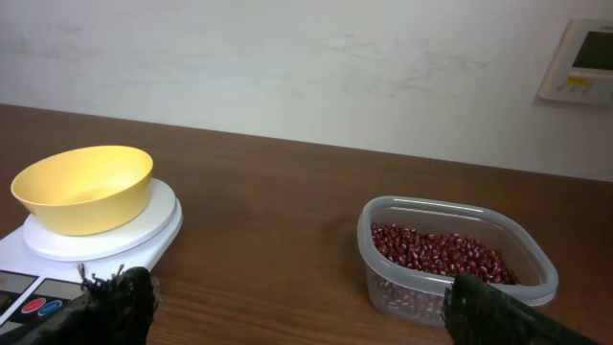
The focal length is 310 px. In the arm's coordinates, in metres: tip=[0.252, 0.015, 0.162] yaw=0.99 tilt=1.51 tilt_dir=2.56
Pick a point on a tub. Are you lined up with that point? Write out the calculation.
Tub: pixel (402, 293)
Going straight down, the gripper lands: below the picture
Error right in the picture ≈ 0.091 m
Error up in the picture ≈ 0.116 m
Picture right, in the arm's axes = (cos(yaw), sin(yaw)) = (cos(0.99), sin(0.99)) = (0.549, 0.836)
Picture up, in the arm's axes = (-sin(yaw), cos(yaw)) = (-0.836, 0.549)
Move = error right * picture right + error up * picture up = 0.091 * (0.549, 0.836) + 0.116 * (-0.836, 0.549) = (-0.047, 0.140) m
Goal = tip + move = (0.252, 0.015) + (-0.047, 0.140) = (0.205, 0.155) m
Distance to move = sqrt((-0.047)^2 + 0.140^2) = 0.148 m
Lined up (within 0.02 m)? 0.148 >= 0.02, so no
